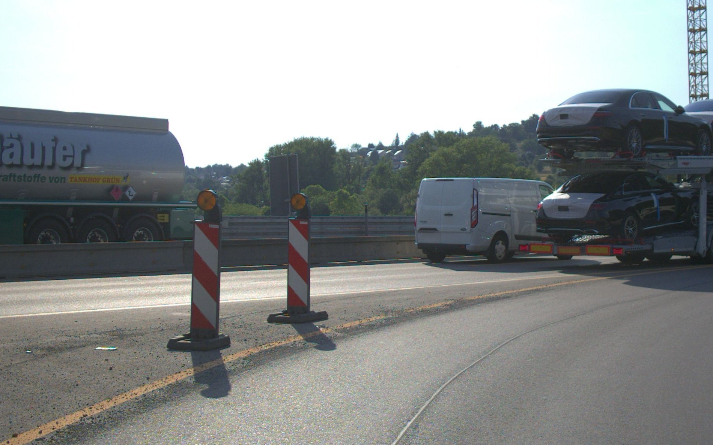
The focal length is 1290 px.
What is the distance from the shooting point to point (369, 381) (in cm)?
1035

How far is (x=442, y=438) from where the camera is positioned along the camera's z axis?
26.5ft

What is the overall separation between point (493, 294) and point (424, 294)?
1067 millimetres

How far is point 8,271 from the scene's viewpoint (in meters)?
22.6

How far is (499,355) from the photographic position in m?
12.2

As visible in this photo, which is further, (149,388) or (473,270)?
(473,270)

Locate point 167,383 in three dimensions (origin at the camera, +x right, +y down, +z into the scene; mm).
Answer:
(-1465, 1245, 9991)

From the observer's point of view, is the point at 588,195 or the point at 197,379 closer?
the point at 197,379

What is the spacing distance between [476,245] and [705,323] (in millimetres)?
13477

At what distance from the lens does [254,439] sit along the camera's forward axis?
26.1 ft

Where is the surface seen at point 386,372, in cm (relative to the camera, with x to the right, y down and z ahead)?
(26, 126, 1087)

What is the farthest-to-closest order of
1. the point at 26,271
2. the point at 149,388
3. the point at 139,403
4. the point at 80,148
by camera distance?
the point at 80,148 > the point at 26,271 > the point at 149,388 > the point at 139,403

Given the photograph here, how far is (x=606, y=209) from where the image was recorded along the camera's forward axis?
1032 inches

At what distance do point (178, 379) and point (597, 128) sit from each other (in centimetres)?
1721

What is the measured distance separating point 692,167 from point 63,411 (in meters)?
21.3

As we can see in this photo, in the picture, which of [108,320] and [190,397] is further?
[108,320]

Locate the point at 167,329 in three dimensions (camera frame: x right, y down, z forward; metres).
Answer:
(-2.07, 1.17, 14.12)

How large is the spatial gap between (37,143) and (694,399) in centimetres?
2079

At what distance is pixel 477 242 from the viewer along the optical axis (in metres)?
28.7

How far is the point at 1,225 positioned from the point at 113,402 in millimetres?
18870

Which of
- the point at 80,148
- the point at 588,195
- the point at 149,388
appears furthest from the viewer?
the point at 80,148

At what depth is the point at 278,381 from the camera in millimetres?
10245

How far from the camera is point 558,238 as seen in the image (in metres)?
27.8
